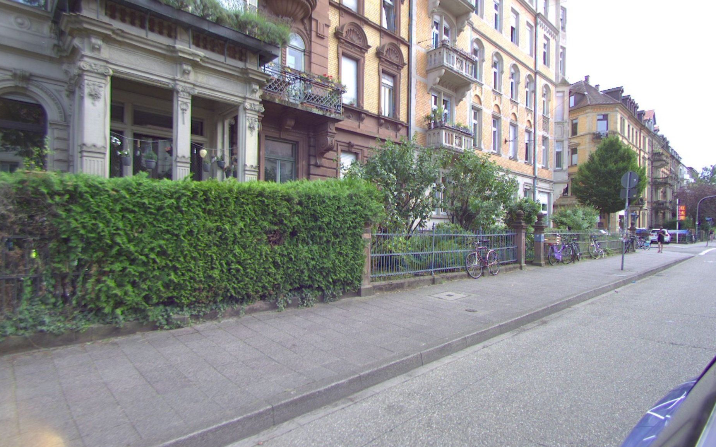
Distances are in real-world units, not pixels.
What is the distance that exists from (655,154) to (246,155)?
231 feet

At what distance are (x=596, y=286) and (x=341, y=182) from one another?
688cm

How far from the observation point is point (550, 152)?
3004 cm

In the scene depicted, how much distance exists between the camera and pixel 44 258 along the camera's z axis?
4.24m

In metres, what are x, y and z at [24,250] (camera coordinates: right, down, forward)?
(-3.63, 0.29, 4.11)

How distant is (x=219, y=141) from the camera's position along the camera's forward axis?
37.1 feet

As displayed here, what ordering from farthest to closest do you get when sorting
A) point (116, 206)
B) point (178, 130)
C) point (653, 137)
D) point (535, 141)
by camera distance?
point (653, 137) > point (535, 141) > point (178, 130) > point (116, 206)

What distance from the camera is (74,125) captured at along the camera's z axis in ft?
29.1

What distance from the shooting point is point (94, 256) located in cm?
447

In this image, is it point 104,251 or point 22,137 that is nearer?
point 104,251

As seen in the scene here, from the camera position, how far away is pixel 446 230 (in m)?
11.7

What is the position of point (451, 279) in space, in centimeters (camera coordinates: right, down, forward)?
(232, 133, 961)

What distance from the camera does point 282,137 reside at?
13381mm

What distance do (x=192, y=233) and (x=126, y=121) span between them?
6534 millimetres

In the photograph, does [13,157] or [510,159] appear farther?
[510,159]

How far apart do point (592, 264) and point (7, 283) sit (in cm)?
1644

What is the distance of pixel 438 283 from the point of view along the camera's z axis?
9109 millimetres

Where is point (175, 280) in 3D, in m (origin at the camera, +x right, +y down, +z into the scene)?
(-2.41, 0.72, 5.01)

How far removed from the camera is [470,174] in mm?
12310

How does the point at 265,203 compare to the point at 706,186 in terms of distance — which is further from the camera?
the point at 706,186

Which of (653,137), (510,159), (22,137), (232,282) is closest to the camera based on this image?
(232,282)

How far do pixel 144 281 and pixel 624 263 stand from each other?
17235 mm

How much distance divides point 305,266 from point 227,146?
6.47m
